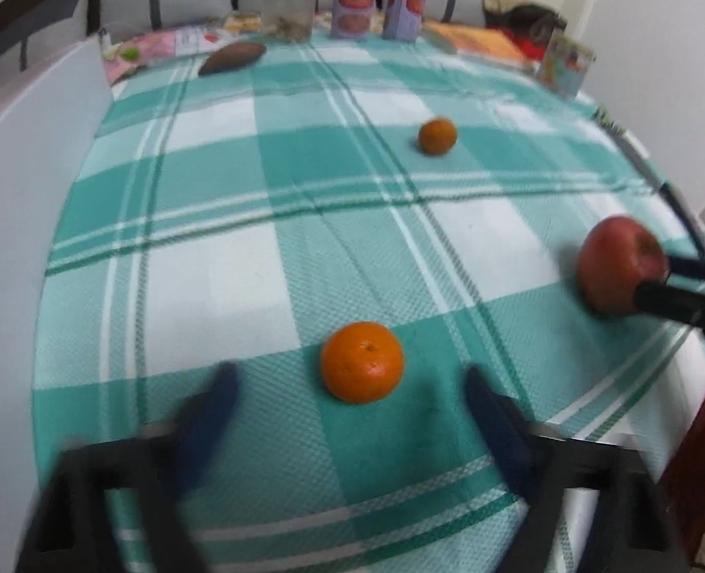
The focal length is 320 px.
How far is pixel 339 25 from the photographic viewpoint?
0.375 metres

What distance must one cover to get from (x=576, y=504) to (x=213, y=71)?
1.625 feet

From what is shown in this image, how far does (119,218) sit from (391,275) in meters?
0.179

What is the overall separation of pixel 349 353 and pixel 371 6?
20.33 inches

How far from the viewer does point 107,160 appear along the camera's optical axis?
0.651ft

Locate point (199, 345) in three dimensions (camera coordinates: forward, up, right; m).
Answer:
(0.133, -0.027, -0.070)

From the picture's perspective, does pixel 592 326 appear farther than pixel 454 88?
No

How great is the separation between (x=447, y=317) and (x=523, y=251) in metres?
0.081

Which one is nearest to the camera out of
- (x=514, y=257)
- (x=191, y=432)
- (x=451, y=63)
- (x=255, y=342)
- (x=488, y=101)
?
(x=191, y=432)

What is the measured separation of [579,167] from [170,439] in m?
0.400

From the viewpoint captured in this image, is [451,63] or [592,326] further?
[451,63]

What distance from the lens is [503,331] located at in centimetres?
15.2

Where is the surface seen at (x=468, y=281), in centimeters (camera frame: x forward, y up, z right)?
(16.7, 0.3, 6.4)

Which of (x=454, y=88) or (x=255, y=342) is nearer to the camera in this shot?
(x=255, y=342)

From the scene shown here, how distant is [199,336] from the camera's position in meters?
0.135

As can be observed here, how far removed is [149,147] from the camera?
208mm

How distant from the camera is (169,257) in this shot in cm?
15.5

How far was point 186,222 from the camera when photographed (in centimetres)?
16.9

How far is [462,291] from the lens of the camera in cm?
16.3

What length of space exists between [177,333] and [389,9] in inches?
22.31

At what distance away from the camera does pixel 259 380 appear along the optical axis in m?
0.128

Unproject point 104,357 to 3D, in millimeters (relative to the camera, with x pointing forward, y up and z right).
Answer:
(120, -36, -123)

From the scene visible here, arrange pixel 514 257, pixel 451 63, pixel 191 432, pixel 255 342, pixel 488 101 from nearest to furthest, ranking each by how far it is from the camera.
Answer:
pixel 191 432
pixel 255 342
pixel 514 257
pixel 488 101
pixel 451 63
